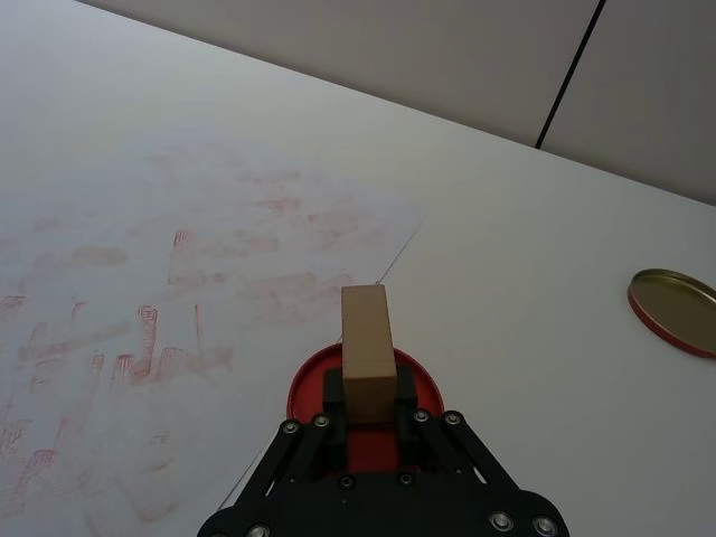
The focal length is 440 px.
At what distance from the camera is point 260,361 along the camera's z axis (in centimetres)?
21.5

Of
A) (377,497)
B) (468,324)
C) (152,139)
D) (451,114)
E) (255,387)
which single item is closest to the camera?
(377,497)

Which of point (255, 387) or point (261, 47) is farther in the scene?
point (261, 47)

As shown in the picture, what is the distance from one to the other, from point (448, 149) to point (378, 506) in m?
0.335

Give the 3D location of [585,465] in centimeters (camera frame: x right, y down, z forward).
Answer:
(10.5, 9.2, 20.3)

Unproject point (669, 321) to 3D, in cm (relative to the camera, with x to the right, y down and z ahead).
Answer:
(19.7, 3.4, 27.7)

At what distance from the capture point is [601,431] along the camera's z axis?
0.715 ft

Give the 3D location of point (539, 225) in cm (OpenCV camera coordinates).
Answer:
(13.5, -3.2, 32.9)

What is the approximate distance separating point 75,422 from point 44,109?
0.270 meters

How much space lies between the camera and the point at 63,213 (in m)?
0.261

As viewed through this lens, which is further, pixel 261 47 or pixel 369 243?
pixel 261 47

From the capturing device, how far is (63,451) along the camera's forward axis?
17.0cm

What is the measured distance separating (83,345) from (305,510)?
0.515ft

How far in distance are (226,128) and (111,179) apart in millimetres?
103

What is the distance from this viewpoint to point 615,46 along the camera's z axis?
36.6 cm

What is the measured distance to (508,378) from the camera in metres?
0.234

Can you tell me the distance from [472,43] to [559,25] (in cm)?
7.4

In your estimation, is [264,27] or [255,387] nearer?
[255,387]

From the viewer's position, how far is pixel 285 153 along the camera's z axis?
34.1 centimetres

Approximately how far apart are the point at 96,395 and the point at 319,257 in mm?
137

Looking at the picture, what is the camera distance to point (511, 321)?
0.863ft

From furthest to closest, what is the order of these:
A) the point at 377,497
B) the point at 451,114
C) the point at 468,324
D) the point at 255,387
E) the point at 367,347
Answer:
the point at 451,114 > the point at 468,324 > the point at 255,387 > the point at 367,347 > the point at 377,497

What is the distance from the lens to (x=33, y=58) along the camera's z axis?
15.07 inches
